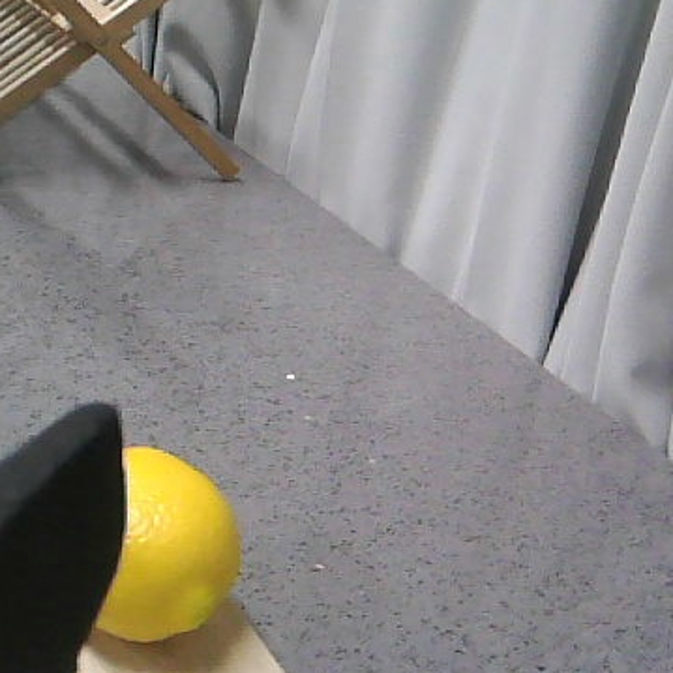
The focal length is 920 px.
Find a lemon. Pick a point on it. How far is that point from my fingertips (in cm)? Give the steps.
Where the fingertips would meet: at (460, 464), depth ≈ 11.7 cm
Lemon: at (179, 561), depth ≈ 33.5 cm
Forward = object depth − fingertip depth = 33.5 − 11.7 = 21.8 cm
Right of the fingertips ≈ -10.1 cm
Down from the fingertips ≈ 9.4 cm
Distance = √(forward² + right² + down²) = √(21.8² + (-10.1)² + 9.4²) = 25.8 cm
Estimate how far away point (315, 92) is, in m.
0.887
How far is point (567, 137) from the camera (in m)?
0.671
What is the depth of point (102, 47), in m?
0.776
